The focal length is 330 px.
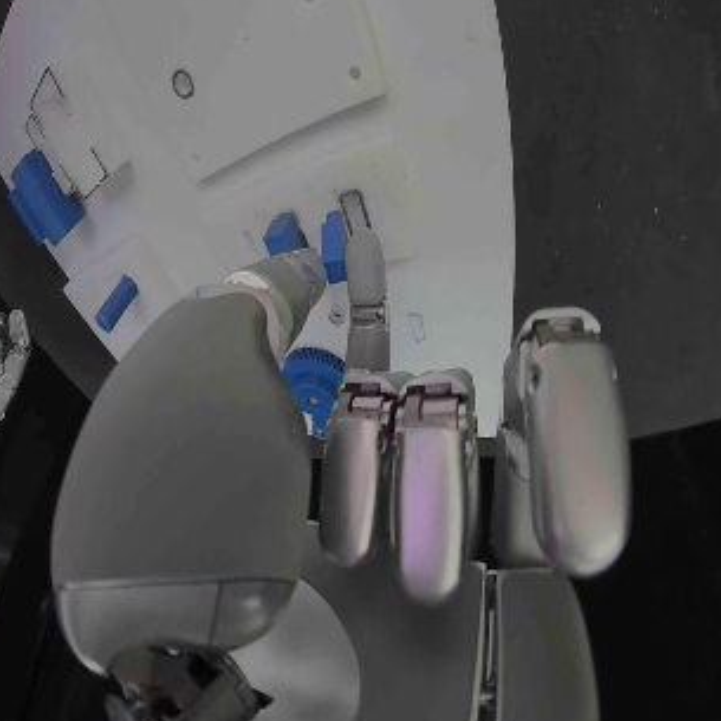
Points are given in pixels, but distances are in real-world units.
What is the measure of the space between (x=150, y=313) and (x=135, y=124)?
122mm

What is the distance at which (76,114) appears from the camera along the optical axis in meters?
0.109

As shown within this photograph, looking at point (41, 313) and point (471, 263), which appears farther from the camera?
point (41, 313)

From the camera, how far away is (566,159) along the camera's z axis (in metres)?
0.122

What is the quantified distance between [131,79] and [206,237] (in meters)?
0.090

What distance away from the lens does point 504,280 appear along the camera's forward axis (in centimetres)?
16.4

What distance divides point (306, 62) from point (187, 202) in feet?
0.339

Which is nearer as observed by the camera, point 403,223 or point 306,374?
point 403,223

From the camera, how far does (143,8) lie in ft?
0.281

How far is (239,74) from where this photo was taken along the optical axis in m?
0.108

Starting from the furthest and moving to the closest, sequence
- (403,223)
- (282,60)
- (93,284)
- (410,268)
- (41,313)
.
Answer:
(41,313) → (93,284) → (410,268) → (403,223) → (282,60)

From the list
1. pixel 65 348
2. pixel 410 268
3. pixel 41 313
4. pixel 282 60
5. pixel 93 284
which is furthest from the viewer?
pixel 65 348

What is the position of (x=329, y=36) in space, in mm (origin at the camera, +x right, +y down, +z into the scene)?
(-8, -99, 97)

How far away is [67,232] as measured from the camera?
15.8cm

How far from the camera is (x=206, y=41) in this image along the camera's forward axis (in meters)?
0.098

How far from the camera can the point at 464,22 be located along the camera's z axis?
0.093 metres

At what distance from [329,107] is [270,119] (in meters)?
0.027

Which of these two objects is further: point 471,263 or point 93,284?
point 93,284

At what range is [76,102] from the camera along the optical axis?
0.106 metres

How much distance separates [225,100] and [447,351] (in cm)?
17.2

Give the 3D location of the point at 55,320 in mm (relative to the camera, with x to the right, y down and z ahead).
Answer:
(-398, -39, 292)

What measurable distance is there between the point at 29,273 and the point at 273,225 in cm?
36.5

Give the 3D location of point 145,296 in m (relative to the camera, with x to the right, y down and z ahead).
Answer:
(-0.162, -0.038, 0.203)
